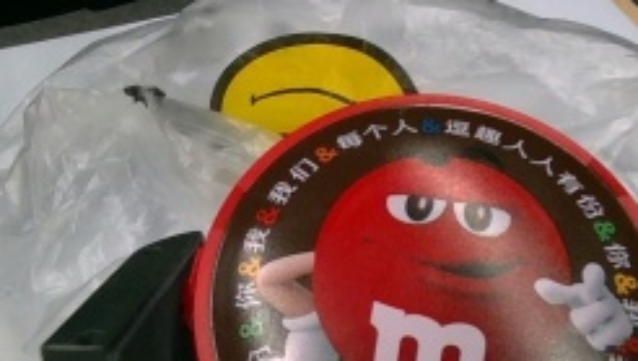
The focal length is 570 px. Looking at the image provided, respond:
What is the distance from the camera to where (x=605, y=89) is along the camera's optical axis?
8.65 inches

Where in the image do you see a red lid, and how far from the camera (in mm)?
[431, 312], 75 mm

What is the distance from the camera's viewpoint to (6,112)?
0.357 metres

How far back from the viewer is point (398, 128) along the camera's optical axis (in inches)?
3.46

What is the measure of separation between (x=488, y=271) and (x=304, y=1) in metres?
0.236

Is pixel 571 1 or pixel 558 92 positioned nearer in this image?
pixel 558 92

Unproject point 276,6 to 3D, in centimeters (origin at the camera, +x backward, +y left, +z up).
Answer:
(-29.3, 2.1, 8.7)

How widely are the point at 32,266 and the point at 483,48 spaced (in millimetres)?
215

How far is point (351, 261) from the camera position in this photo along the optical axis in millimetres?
79

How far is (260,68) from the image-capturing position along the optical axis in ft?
0.987

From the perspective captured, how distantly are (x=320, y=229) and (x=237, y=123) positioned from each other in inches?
7.52

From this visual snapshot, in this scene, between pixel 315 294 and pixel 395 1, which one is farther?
pixel 395 1

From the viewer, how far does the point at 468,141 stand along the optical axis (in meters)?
0.086

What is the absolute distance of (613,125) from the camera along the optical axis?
0.213 m

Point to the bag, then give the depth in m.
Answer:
(68, 196), 0.283 m

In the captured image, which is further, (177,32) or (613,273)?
(177,32)

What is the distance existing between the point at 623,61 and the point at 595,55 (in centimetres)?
1.1

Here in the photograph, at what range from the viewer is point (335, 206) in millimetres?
84

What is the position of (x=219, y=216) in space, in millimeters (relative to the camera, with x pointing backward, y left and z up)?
(-83, 14, -5)
